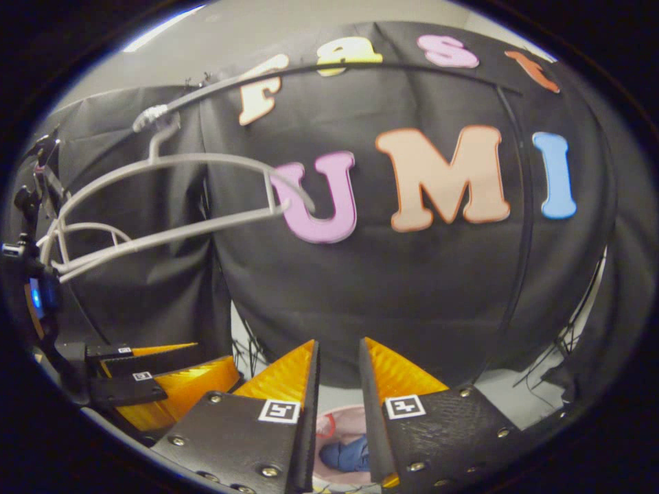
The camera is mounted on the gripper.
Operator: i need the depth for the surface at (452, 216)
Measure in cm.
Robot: 51.5 centimetres
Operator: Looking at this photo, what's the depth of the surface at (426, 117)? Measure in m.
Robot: 0.456 metres
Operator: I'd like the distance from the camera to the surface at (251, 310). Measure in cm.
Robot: 82.6 centimetres
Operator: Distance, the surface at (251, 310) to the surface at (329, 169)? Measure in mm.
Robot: 676 millimetres
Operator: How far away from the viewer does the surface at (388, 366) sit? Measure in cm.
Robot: 10.3 centimetres
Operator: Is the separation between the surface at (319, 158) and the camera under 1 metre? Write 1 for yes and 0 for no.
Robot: 1
